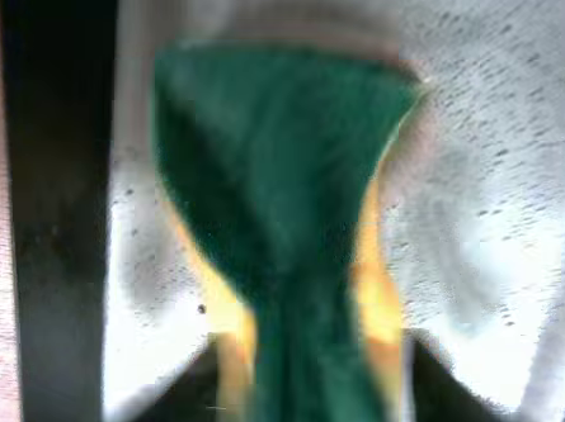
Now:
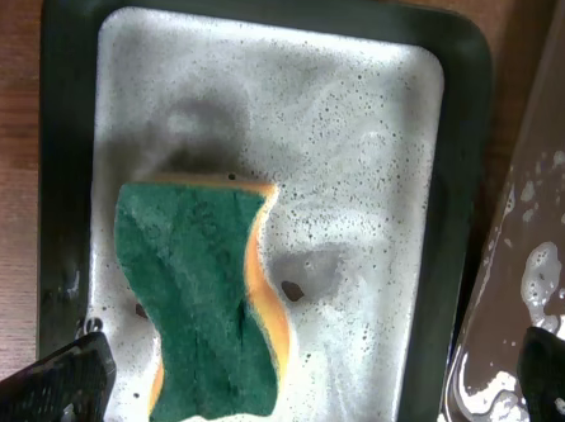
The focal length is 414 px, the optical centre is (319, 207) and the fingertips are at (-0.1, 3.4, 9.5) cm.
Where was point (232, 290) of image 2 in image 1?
[336, 256]
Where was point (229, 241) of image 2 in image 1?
[341, 171]
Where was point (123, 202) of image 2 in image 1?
[162, 83]
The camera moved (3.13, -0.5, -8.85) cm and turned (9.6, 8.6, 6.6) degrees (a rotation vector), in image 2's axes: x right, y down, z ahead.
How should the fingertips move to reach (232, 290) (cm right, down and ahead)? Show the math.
Same point in image 1: (336, 256)
Lens distortion: small
With the camera's turn undone = (336, 256) rotated by (-9.6, -8.6, -6.6) degrees = (283, 330)
Parallax in x = 283 - 232 = 51 px
Pixels from centre = 283 - 319 = -36 px
Depth = (focal length × move right - pixels from centre × move ahead) / parallax = (414 × 3.13 - (-36) × (-8.85)) / 51 = (1295.82 - 318.6) / 51 = 977.22 / 51 = 19.2 cm
Right of the camera = (x - centre x) × depth / focal length = (232 - 319) × 19.2 / 414 = -4.0 cm
Down from the camera = (y - centre y) × depth / focal length = (290 - 207) × 19.2 / 414 = 3.8 cm
Offset = (right, down, depth) - fingertips = (-4.0, 3.8, 19.2) - (-0.1, 3.4, 9.5) = (-3.9, 0.4, 9.7) cm
If I closed now, would that point be between the fingertips? no
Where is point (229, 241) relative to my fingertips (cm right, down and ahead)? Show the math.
Same point in image 1: (341, 171)
Lens distortion: small
With the camera's turn undone = (341, 171) rotated by (-9.6, -8.6, -6.6) degrees = (278, 242)
Parallax in x = 278 - 229 = 49 px
Pixels from centre = 278 - 319 = -41 px
Depth = (focal length × move right - pixels from centre × move ahead) / parallax = (414 × 3.13 - (-41) × (-8.85)) / 49 = (1295.82 - 362.85) / 49 = 932.97 / 49 = 19.0 cm
Right of the camera = (x - centre x) × depth / focal length = (229 - 319) × 19.0 / 414 = -4.1 cm
Down from the camera = (y - centre y) × depth / focal length = (241 - 207) × 19.0 / 414 = 1.6 cm
Offset = (right, down, depth) - fingertips = (-4.1, 1.6, 19.0) - (-0.1, 3.4, 9.5) = (-4.0, -1.8, 9.5) cm
If I closed now, would that point be between the fingertips? no
